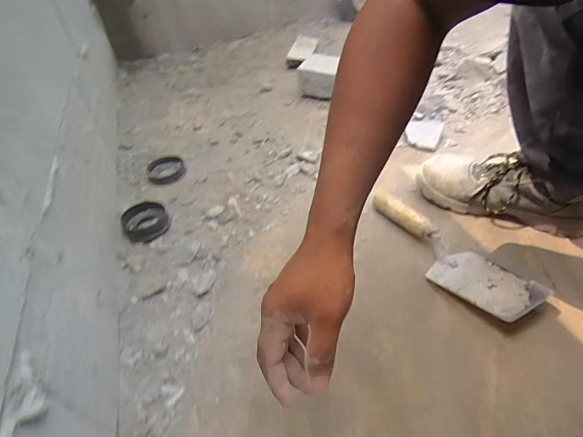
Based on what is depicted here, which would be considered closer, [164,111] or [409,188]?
[409,188]

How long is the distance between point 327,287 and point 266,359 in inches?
3.06

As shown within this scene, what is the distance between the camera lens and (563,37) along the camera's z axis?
0.327 metres

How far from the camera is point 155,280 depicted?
1.879ft

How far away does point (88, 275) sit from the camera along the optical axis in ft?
1.529

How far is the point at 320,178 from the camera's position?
30.3cm

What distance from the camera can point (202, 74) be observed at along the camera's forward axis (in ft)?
4.166

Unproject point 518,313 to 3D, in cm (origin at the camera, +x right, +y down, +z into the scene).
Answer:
(27.9, 11.7, 43.4)

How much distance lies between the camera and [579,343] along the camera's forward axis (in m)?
0.453

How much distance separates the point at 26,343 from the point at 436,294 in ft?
1.609

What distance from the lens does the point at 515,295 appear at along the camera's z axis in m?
0.461

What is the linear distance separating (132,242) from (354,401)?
46.0 cm

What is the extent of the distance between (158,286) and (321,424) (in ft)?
1.053

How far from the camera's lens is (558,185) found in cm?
49.8

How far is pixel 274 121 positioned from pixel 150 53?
33.04 inches

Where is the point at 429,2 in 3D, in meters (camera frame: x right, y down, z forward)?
(0.100, -0.157, 0.257)

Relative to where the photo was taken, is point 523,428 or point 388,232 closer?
point 523,428

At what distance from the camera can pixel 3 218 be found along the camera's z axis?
12.59 inches

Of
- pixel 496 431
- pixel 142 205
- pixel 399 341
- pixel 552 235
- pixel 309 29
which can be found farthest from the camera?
pixel 309 29

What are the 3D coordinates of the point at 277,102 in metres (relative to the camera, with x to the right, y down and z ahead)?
(-0.041, -0.337, 1.029)

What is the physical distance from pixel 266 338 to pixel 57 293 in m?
0.247

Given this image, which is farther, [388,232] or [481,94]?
[481,94]

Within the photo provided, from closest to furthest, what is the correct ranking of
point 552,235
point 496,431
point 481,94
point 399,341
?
1. point 496,431
2. point 399,341
3. point 552,235
4. point 481,94
